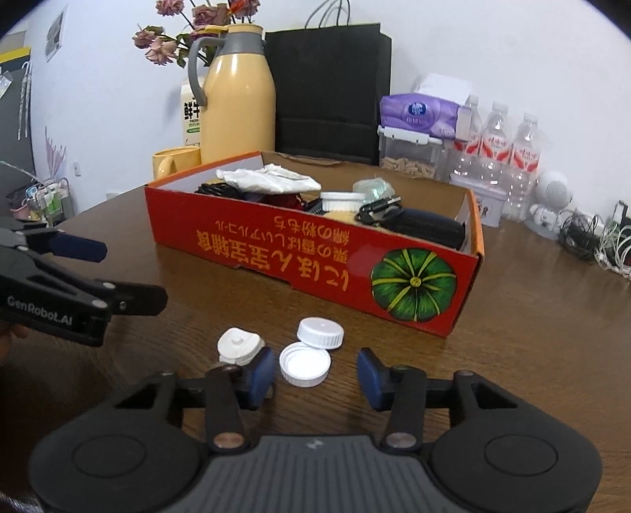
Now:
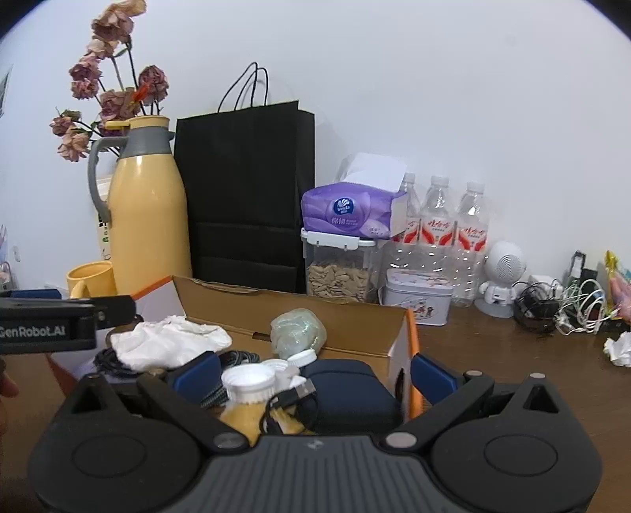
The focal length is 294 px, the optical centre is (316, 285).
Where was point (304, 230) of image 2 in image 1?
[381, 127]
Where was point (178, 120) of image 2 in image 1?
[267, 33]
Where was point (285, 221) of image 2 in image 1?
[364, 119]
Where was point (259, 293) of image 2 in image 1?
[341, 165]
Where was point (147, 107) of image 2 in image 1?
[238, 20]
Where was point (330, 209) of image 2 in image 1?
[405, 110]
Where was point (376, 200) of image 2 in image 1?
[445, 106]
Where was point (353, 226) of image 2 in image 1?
[425, 126]
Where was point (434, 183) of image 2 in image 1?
[495, 107]
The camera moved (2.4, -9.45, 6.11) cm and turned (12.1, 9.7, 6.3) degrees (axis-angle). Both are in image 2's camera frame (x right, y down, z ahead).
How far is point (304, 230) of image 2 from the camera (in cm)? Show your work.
Match in image 1: (381, 127)
Lens distortion: too large to triangulate
Depth ≈ 45.2 cm
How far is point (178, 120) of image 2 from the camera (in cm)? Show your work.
Match in image 1: (267, 33)
Lens distortion: too large to triangulate
Depth ≈ 44.8 cm
